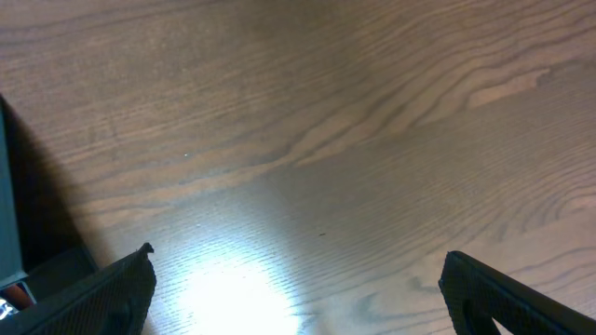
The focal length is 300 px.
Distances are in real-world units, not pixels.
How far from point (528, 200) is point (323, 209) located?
0.906 ft

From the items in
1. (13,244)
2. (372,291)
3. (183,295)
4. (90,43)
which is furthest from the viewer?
(372,291)

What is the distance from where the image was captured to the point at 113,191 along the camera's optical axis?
0.32 metres

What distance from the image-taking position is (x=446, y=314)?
39.1 cm

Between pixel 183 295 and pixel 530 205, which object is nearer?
pixel 183 295

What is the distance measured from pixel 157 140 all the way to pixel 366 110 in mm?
234

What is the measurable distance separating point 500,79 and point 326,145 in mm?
236

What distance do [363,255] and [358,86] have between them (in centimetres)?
20.2

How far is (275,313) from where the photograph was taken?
0.36 m

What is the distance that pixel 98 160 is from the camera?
31.5cm

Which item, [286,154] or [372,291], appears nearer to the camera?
[286,154]

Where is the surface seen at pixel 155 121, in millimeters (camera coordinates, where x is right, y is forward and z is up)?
(-149, 319, 48)

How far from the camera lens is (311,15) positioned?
13.10 inches

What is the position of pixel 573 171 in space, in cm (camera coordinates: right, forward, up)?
(37.1, 39.9, -0.7)

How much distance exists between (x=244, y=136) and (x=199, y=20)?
13.0 centimetres

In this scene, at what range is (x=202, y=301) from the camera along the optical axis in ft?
1.13

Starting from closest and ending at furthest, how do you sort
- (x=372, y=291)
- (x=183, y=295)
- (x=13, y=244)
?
(x=13, y=244) → (x=183, y=295) → (x=372, y=291)

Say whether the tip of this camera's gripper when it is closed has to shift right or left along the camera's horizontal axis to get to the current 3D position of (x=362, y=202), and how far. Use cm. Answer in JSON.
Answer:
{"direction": "right", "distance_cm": 8.0}

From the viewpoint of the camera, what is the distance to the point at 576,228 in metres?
0.41

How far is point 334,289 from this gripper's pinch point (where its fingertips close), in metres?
0.30

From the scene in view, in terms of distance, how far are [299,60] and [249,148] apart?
113 millimetres

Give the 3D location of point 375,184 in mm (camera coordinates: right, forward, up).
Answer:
(96, 360, -22)

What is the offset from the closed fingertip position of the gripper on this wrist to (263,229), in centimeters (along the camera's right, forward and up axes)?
(-3.7, 25.1, -3.7)

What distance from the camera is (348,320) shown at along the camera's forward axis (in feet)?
1.22

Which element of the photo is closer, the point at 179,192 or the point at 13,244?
the point at 13,244

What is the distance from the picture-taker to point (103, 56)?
30.7cm

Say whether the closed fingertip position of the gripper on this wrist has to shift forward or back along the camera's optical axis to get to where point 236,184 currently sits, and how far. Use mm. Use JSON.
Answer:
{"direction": "forward", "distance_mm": 242}
